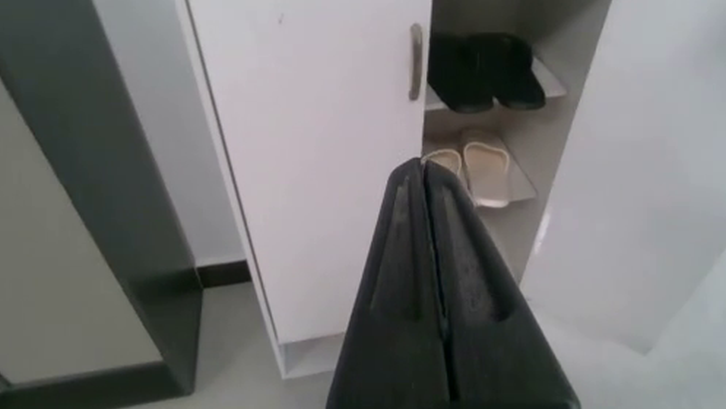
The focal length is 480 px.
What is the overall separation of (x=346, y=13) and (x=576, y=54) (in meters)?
0.335

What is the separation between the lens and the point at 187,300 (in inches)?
36.92

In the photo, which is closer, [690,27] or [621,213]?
[690,27]

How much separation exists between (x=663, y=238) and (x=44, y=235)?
0.804 m

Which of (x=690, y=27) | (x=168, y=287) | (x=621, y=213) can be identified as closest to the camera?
(x=690, y=27)

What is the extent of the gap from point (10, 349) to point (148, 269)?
20.9cm

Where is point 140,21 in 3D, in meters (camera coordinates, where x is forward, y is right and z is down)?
(0.689, -0.317, -0.262)

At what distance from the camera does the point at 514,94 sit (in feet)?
2.050

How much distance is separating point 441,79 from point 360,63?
18.4 centimetres

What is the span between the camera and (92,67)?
0.636 meters

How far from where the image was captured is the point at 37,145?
1.659 ft

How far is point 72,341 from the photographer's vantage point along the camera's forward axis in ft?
2.363

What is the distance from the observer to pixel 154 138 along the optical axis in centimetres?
81.3

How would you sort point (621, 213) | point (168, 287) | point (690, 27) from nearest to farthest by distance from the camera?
1. point (690, 27)
2. point (621, 213)
3. point (168, 287)

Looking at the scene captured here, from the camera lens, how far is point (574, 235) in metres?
0.731

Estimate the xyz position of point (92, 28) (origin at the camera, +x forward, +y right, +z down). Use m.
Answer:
(0.650, -0.363, -0.237)

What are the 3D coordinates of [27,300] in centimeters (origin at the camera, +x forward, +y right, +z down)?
(64.9, -44.4, 12.6)

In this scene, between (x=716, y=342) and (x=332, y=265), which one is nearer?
(x=332, y=265)

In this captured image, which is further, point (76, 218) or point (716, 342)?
point (716, 342)

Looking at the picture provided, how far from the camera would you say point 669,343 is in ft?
3.107

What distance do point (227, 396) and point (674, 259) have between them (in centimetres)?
77.6

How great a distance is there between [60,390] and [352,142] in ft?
2.261

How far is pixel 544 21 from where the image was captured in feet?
2.270
